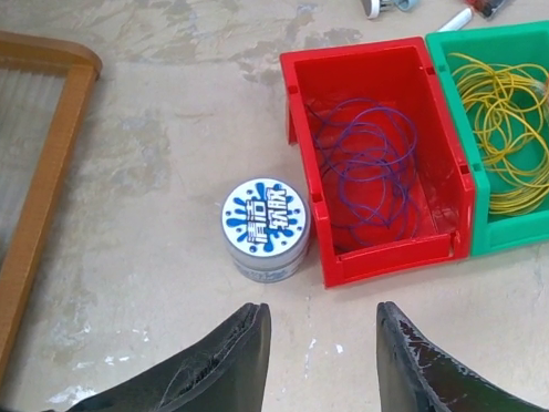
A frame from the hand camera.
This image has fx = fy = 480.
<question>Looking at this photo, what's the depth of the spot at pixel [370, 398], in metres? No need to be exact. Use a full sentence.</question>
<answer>The spot at pixel [370, 398] lies at roughly 0.36 m from the camera.</answer>
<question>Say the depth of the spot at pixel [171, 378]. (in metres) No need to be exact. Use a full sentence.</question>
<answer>The camera sees the spot at pixel [171, 378] at a depth of 0.09 m.</answer>
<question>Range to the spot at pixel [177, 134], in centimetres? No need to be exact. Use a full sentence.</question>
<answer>Measured from the camera, the spot at pixel [177, 134] is 44 cm away.</answer>
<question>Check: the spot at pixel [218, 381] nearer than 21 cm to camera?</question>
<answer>yes</answer>
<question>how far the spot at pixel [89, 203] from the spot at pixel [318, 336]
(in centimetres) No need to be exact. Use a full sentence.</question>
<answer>The 3D distance between the spot at pixel [89, 203] and the spot at pixel [318, 336] comes to 22 cm.</answer>
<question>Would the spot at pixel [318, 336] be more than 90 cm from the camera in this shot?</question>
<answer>no</answer>
